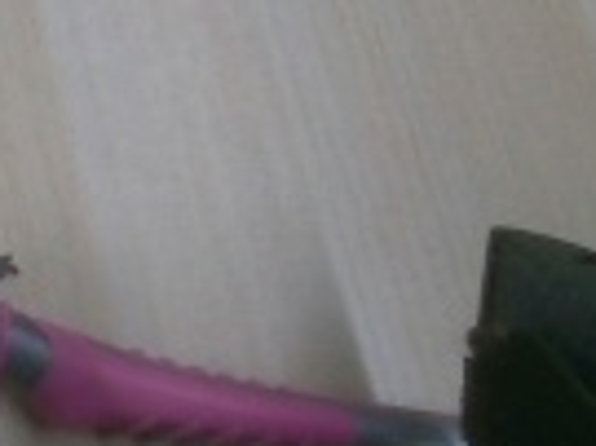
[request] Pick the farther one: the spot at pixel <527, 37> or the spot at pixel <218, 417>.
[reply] The spot at pixel <527, 37>
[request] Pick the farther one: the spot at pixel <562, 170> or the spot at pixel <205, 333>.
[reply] The spot at pixel <562, 170>
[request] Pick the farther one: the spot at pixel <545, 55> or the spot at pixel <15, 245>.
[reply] The spot at pixel <545, 55>
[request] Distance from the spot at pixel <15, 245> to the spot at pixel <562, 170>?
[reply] Roughly 79 mm
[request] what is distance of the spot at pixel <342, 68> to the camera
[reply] Roughly 141 mm
